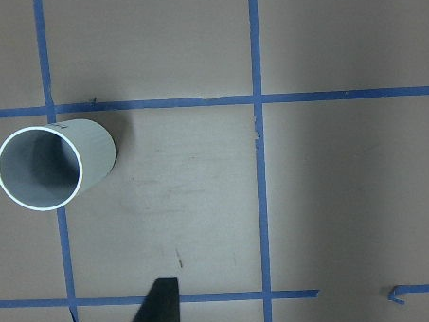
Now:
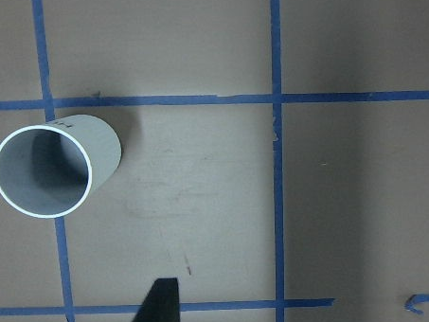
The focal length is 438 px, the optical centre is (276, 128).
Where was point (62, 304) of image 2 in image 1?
[65, 296]
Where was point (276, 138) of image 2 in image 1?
[257, 137]
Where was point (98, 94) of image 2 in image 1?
[94, 99]
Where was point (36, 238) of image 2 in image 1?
[41, 233]
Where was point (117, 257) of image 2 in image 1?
[115, 251]
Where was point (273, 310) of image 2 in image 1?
[260, 301]
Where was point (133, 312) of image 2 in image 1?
[131, 305]
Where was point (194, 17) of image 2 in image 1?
[179, 26]
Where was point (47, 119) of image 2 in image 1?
[48, 123]
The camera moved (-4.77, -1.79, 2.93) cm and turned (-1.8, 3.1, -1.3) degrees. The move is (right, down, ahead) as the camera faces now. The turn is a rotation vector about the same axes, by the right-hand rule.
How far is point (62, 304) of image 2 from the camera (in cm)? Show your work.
Match in image 1: (65, 296)
Lens distortion: small
Without the rotation = (65, 296) rotated by (1.8, -3.1, 1.3) degrees = (34, 280)
Parallax in x = 34 − 62 = -28 px
Pixels from centre = 34 − 276 = -242 px
Depth = (focal length × move right − pixels from centre × move ahead) / parallax = (438 × (-4.77) − (-242) × 2.93) / (-28) = (-2089.26 − (-709.06)) / (-28) = -1380.2 / (-28) = 49.3 cm
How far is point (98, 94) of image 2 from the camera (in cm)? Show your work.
Match in image 1: (94, 99)
Lens distortion: small
Without the rotation = (94, 99) rotated by (1.8, -3.1, 1.3) degrees = (66, 80)
Parallax in x = 66 − 98 = -32 px
Pixels from centre = 66 − 276 = -210 px
Depth = (focal length × move right − pixels from centre × move ahead) / parallax = (438 × (-4.77) − (-210) × 2.93) / (-32) = (-2089.26 − (-615.3)) / (-32) = -1473.96 / (-32) = 46.1 cm
